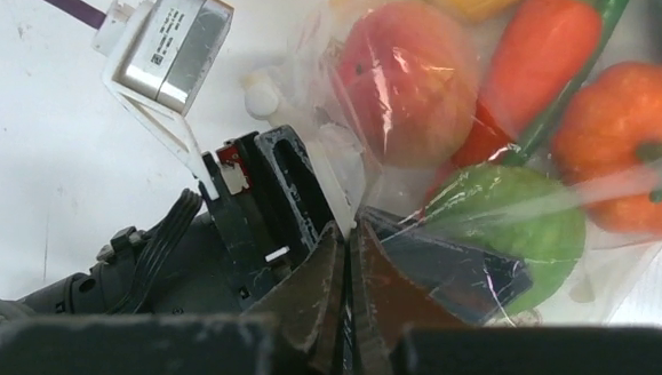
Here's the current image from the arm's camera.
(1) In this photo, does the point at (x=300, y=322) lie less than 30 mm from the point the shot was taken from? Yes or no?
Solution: No.
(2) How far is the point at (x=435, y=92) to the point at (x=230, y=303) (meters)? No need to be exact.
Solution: It's about 0.13 m.
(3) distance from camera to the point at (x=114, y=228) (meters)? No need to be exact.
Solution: The depth is 0.40 m.
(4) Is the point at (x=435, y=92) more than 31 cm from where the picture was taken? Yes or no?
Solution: No.
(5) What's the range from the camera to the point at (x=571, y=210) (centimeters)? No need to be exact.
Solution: Its depth is about 23 cm.
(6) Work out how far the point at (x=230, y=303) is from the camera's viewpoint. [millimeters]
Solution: I'd say 180 mm.
